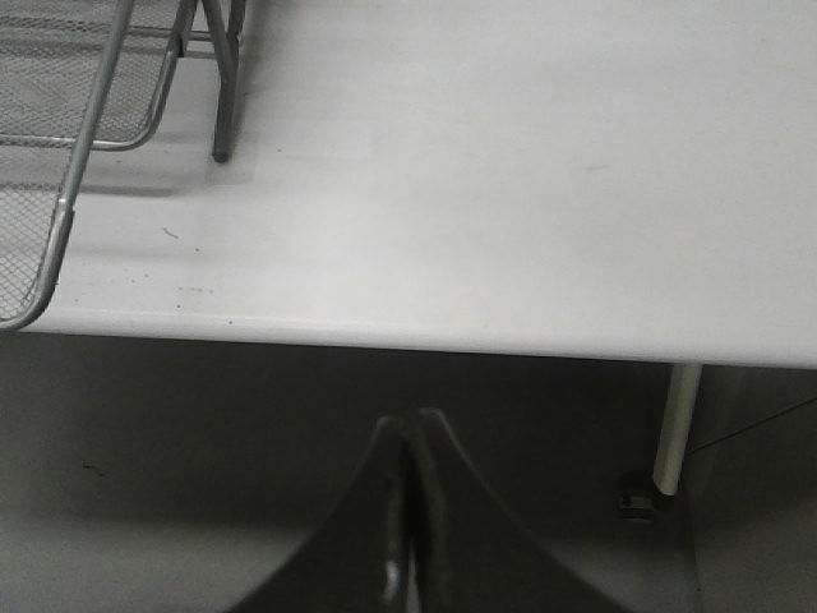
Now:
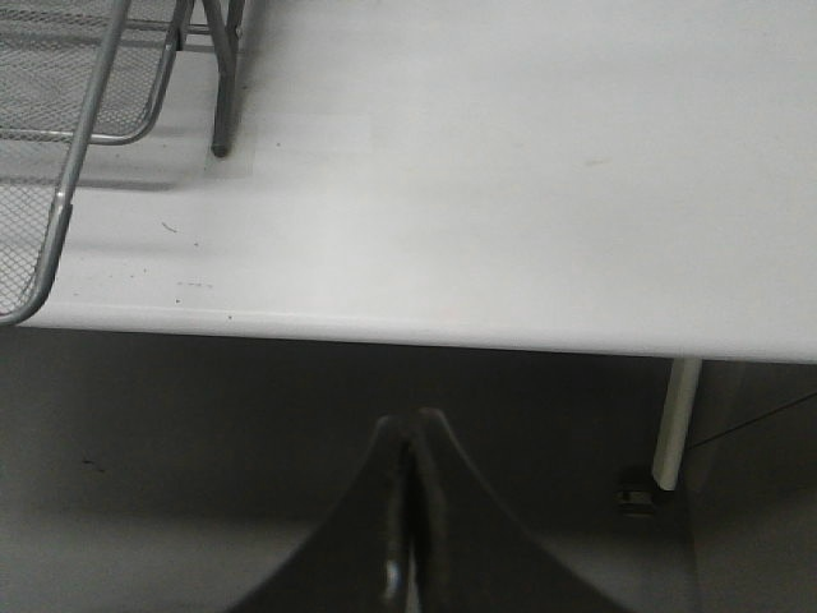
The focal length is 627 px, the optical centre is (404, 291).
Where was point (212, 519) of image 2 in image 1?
[212, 524]
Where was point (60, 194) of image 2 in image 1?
[62, 200]
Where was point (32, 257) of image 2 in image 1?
[34, 263]
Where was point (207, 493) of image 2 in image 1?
[207, 498]
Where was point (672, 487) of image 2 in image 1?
[673, 492]
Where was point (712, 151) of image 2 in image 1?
[712, 156]
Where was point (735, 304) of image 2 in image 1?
[735, 309]
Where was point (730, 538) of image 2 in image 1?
[732, 543]
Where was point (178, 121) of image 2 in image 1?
[179, 127]
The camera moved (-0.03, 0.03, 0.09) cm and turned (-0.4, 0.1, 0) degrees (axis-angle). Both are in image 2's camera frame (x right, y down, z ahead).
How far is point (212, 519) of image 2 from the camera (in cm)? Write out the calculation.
Same point in image 1: (212, 524)
Lens distortion: small
Corrected for the turn = (212, 524) rotated by (0.4, -0.1, 0) degrees = (211, 519)
Disparity in x = 211 - 212 = -1 px, too small to triangulate
Depth by eye ≈ 101.9 cm
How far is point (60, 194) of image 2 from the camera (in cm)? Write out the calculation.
Same point in image 1: (62, 200)
Lens distortion: small
Corrected for the turn = (62, 200) rotated by (0.4, -0.1, 0) degrees = (60, 195)
Disparity in y = 195 - 194 = 1 px, too small to triangulate
Depth by eye ≈ 24.8 cm
